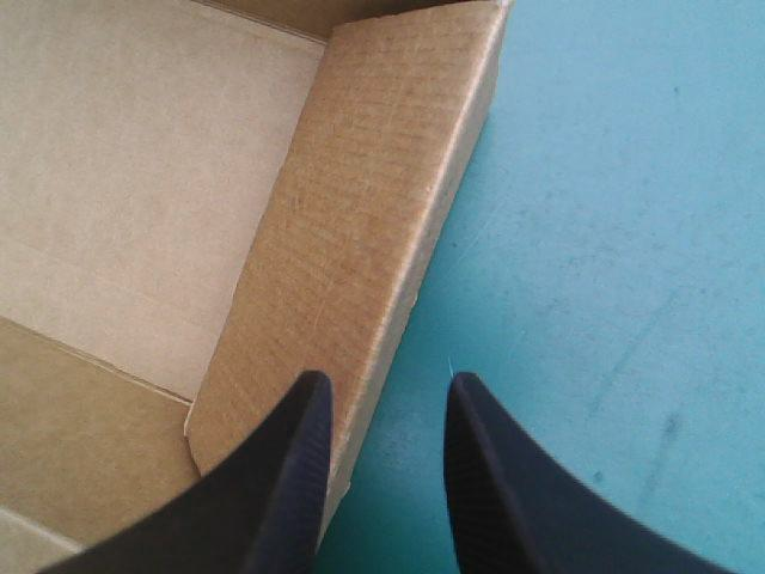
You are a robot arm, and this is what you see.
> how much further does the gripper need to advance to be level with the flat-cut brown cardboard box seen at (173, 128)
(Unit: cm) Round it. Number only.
18
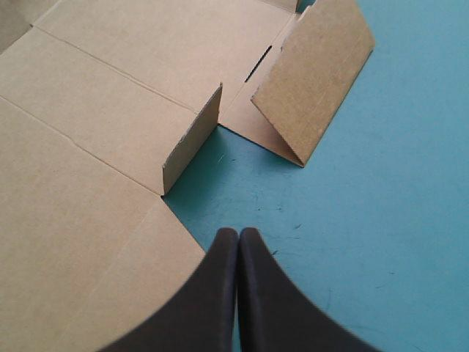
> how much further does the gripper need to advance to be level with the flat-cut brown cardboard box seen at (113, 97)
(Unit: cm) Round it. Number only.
30
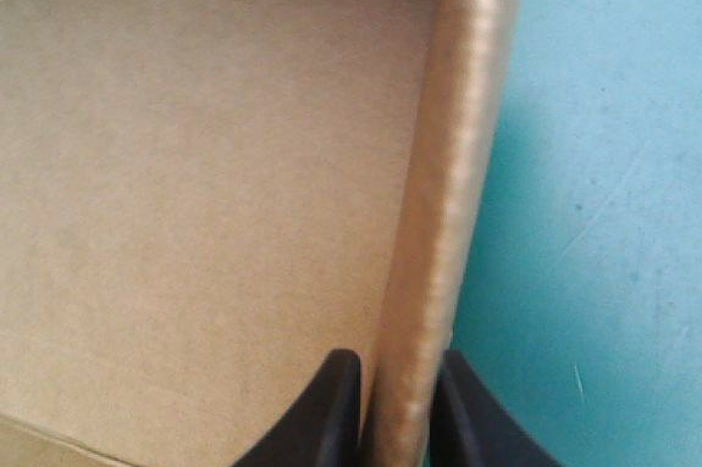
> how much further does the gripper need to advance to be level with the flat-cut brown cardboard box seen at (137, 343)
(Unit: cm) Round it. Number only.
9
